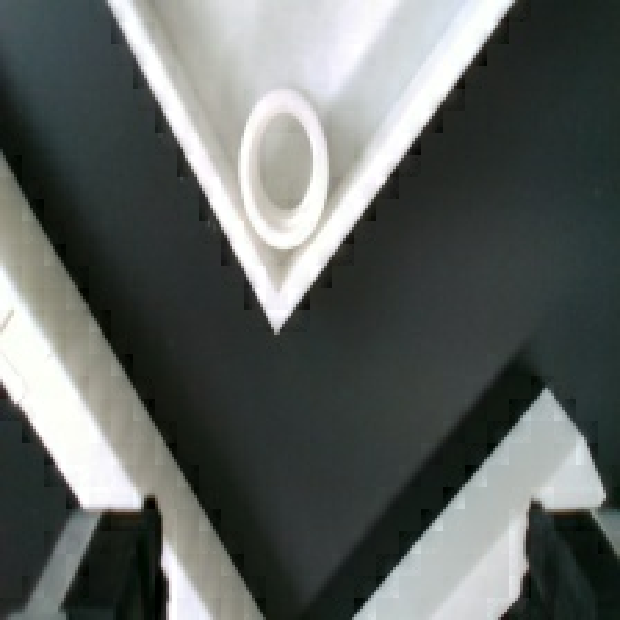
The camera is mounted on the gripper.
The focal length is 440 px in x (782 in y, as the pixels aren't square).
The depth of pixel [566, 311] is 20.2 cm.
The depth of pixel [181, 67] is 17.4 cm.
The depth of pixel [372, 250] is 19.4 cm.
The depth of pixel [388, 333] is 20.1 cm.
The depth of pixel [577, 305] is 20.2 cm.
